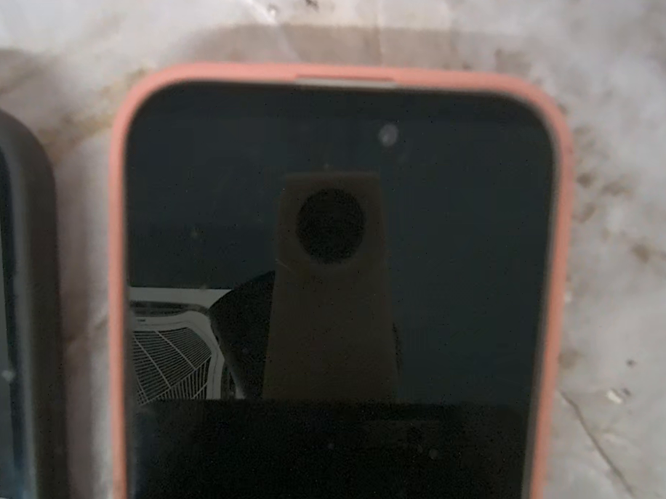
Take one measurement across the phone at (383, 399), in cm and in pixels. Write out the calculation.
Actual size ≈ 7.4 cm
Edges: (111, 397), (549, 401)
Size in the image = √((549 − 111)² + (401 − 397)²) = 438 px
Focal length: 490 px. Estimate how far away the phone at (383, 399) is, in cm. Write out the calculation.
Depth = focal length × actual size ÷ size in the image = 490 × 7.4 ÷ 438 = 8.3 cm
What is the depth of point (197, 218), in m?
0.080
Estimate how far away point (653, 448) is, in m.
0.094
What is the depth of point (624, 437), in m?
0.093
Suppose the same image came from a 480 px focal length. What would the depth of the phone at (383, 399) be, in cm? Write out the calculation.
Depth = focal length × actual size ÷ size in the image = 480 × 7.4 ÷ 438 = 8.1 cm
